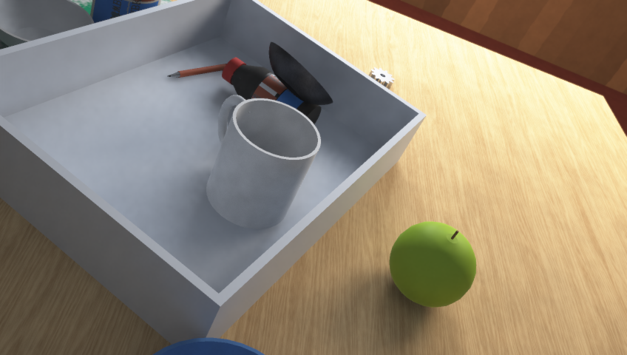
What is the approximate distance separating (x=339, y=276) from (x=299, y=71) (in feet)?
0.689

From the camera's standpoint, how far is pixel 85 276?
1.595ft

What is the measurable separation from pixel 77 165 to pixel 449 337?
38.5cm

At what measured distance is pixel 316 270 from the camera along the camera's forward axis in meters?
0.584

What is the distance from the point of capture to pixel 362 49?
0.964 meters

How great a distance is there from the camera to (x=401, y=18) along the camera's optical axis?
111.9cm

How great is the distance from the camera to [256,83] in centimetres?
69.7

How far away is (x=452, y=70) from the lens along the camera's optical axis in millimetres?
1034

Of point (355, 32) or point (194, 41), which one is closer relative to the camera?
point (194, 41)

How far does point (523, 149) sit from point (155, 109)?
55.3 centimetres

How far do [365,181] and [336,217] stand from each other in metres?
0.052

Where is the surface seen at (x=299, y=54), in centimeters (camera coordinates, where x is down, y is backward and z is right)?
(-15.5, -77.3, -1.8)

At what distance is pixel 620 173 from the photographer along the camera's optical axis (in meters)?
0.988

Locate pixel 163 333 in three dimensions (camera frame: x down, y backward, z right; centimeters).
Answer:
(12.0, -47.0, -11.6)

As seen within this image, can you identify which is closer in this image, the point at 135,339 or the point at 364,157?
the point at 135,339

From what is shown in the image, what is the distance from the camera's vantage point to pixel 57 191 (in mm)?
463

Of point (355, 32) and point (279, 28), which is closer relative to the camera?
point (279, 28)
